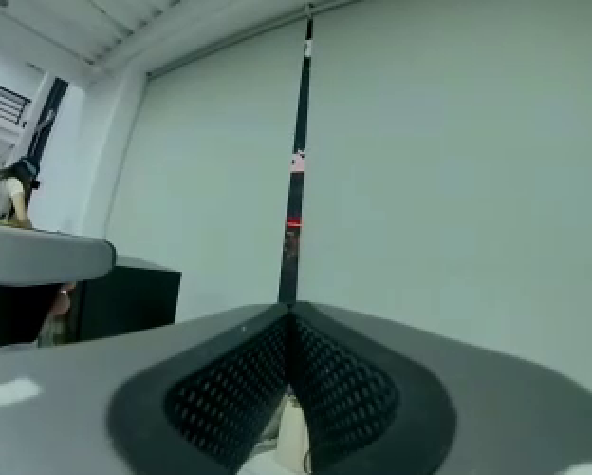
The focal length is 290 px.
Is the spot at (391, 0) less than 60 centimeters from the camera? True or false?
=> False
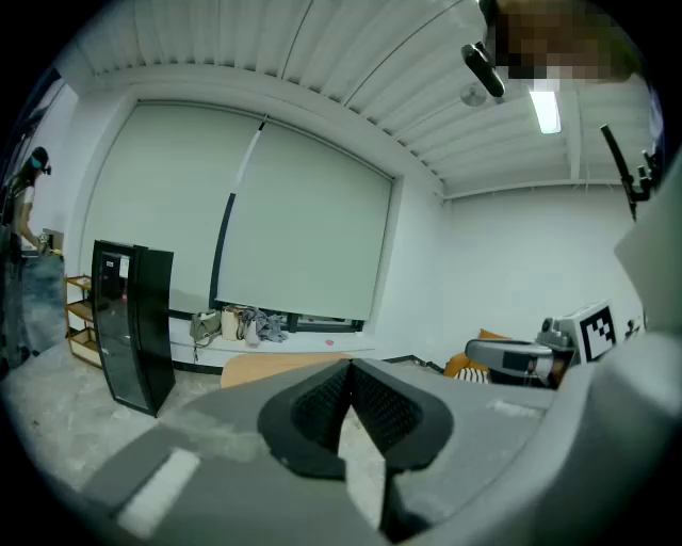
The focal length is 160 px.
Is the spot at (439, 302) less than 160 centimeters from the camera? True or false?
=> False
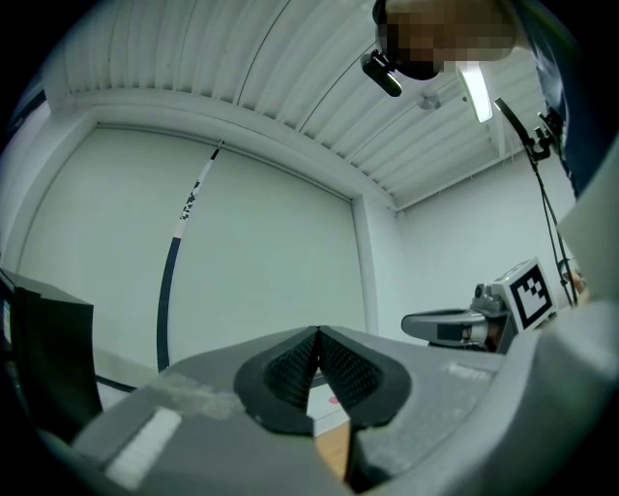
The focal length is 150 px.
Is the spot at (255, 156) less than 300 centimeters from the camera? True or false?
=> True
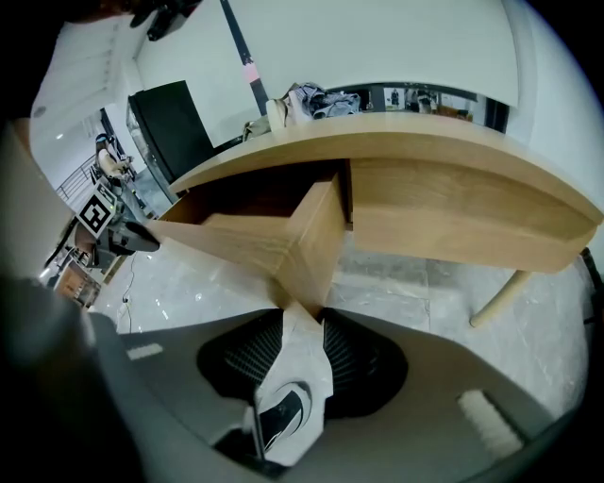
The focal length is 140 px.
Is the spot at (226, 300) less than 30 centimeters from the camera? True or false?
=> False
